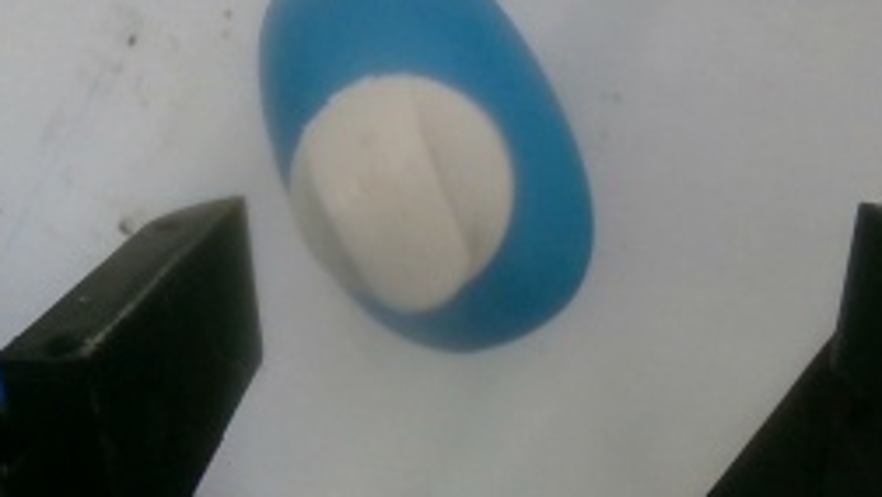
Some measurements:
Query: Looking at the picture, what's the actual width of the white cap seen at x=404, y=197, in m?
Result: Maybe 0.033 metres.
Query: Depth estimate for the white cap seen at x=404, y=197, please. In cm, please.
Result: It's roughly 10.0 centimetres from the lens.
